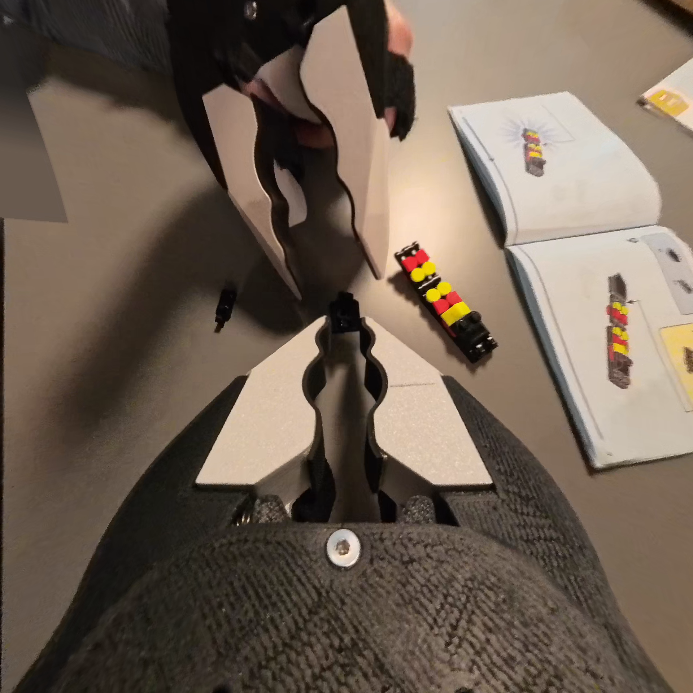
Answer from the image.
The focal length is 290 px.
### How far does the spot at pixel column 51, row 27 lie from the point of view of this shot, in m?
I'd say 0.25 m.

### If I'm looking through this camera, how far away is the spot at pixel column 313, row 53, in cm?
Somewhere near 12 cm.

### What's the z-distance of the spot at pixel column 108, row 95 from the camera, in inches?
9 in.

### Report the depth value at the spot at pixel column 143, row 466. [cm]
Close to 15 cm.

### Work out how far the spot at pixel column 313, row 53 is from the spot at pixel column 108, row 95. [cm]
Looks like 23 cm.

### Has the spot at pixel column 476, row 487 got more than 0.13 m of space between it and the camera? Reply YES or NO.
NO

